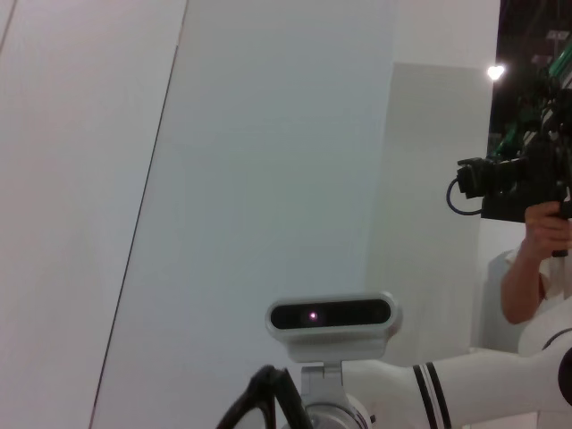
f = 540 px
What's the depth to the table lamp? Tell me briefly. No table lamp in view, so I can't say.
When you look at this picture and think about how far things are from the camera, which would you say is nearer, the point at (445, 223) or the point at (202, 237)? Use a full sentence. Depth-wise, of the point at (445, 223) and the point at (202, 237), the nearer is the point at (202, 237).
What depth would a depth sensor at the camera report for the point at (392, 109)? Use a full sentence. Looking through the camera, the point at (392, 109) is about 6.8 ft away.
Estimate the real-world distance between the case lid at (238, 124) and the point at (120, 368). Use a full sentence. I don't see the case lid anywhere in the frame.
dist the point at (482, 29) to the bright lamp at (493, 72)? Reply in plain English. Straight-line distance, the point at (482, 29) to the bright lamp at (493, 72): 0.6 ft.
